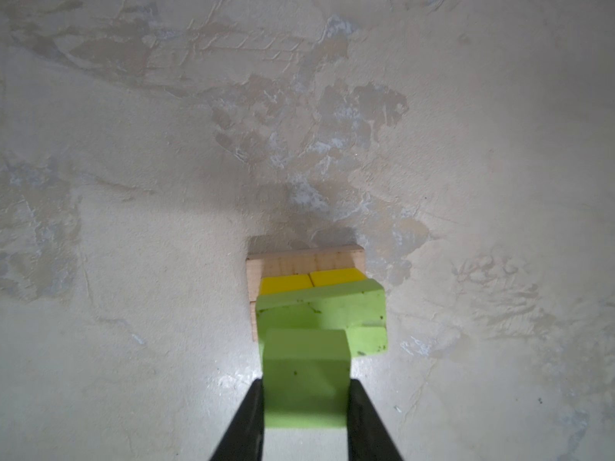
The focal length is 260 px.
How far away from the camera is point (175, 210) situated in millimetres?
162

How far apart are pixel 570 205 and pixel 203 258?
0.272 metres

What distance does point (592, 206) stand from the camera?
0.200 meters

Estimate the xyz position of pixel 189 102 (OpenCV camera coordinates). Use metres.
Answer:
(-0.072, -0.073, 0.156)

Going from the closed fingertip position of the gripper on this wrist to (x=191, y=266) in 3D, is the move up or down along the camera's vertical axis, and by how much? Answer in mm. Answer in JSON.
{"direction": "up", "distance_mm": 27}

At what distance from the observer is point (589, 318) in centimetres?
21.1

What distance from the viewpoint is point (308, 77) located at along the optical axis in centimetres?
16.2

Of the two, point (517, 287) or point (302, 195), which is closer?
point (302, 195)

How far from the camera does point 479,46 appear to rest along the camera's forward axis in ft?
0.571

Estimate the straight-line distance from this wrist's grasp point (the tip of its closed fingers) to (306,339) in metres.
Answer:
0.011

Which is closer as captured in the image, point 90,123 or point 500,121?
point 90,123

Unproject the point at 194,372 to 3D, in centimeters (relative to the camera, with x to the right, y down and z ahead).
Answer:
(-7.6, 8.9, 17.6)

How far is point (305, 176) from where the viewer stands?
169 millimetres

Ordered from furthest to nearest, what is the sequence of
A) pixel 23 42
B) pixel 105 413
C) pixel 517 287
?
1. pixel 517 287
2. pixel 105 413
3. pixel 23 42

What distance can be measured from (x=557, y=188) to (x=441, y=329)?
0.436 ft

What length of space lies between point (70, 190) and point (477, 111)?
268 mm

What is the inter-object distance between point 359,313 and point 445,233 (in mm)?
107

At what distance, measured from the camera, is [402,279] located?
18.7 centimetres

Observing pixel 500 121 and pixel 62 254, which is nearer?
pixel 62 254

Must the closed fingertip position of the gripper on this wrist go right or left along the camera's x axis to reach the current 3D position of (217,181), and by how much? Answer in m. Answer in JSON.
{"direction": "left", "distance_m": 0.056}

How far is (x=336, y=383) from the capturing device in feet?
0.289

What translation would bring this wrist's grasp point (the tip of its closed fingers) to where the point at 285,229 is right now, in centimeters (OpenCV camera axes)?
(-1.4, -4.9, 7.6)

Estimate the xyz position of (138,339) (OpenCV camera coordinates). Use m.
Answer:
(-0.109, 0.066, 0.169)

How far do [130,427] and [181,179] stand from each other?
0.158 m

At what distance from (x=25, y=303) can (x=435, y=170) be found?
0.902 ft

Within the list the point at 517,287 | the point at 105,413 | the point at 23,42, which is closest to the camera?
the point at 23,42

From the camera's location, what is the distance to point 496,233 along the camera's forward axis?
0.192 metres
